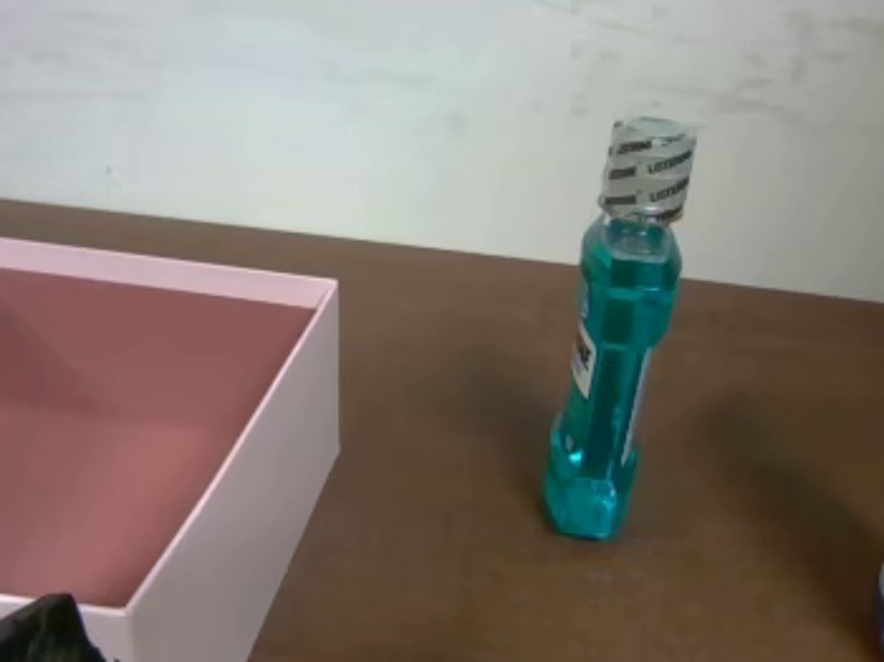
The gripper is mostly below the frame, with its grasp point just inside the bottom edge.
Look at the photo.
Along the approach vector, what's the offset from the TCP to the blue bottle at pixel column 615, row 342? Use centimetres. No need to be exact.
Approximately 21 centimetres
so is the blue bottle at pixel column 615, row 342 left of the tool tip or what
No
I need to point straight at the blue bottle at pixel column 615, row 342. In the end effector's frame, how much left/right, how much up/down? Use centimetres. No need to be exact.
Right by 5 centimetres / down by 6 centimetres
